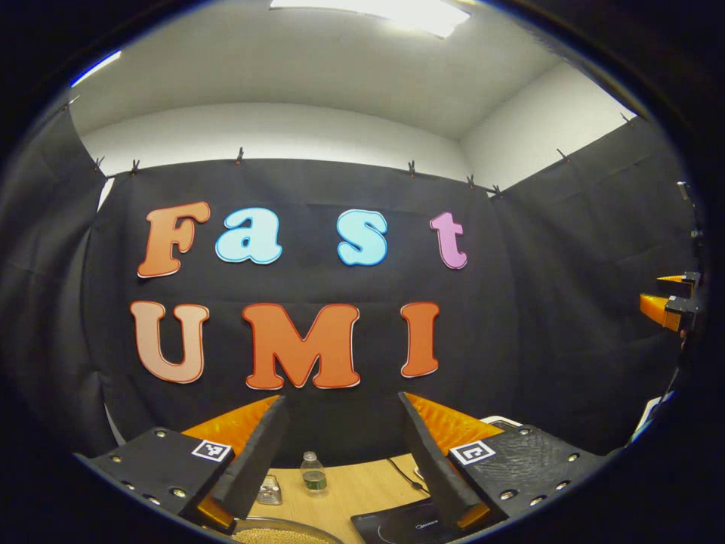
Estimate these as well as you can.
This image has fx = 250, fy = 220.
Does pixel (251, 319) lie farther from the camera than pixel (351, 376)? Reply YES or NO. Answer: NO
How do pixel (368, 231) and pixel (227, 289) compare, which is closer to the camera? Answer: pixel (227, 289)
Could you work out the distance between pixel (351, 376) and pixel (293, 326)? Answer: ~9.8 in
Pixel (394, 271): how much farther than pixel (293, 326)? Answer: ~3.8 in
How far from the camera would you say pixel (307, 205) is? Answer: ~24.4 in
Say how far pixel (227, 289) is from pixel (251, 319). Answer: ~4.3 in
